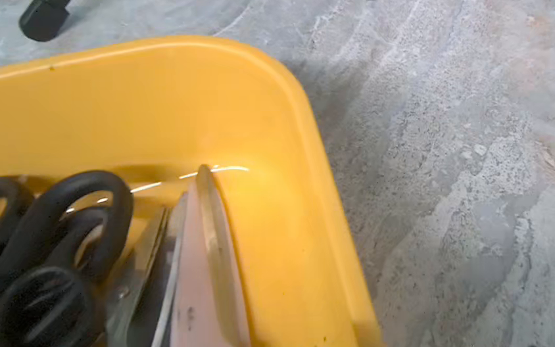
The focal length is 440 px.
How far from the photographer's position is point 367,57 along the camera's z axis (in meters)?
0.247

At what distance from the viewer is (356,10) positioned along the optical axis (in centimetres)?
27.1

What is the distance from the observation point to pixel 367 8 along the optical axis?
0.271m

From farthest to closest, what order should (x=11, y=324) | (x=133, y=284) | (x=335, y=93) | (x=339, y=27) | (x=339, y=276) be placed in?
(x=339, y=27), (x=335, y=93), (x=133, y=284), (x=11, y=324), (x=339, y=276)

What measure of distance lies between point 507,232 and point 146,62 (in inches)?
5.95

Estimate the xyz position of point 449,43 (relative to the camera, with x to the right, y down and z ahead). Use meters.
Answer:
(0.101, -0.073, 0.244)

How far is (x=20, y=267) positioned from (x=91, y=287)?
0.072 feet

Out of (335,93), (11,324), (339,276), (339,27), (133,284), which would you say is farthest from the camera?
(339,27)

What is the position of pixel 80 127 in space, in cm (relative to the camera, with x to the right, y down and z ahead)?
(-6.7, -1.7, 19.0)

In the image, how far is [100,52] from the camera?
17.3 centimetres

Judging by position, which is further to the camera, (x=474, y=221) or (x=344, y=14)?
(x=344, y=14)

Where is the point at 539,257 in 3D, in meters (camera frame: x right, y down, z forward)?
(0.105, 0.034, 0.162)

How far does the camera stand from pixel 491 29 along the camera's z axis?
24.5 cm

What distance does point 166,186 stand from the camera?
211mm

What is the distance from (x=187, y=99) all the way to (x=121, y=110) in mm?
23

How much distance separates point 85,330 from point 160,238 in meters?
0.040

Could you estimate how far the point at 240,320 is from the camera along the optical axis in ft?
0.571

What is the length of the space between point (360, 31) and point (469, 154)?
106mm

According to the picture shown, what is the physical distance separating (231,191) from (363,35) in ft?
0.393

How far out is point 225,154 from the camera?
0.668ft

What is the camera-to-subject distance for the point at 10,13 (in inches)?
12.40

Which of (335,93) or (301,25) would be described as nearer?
(335,93)

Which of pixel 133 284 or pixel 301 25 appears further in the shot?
pixel 301 25
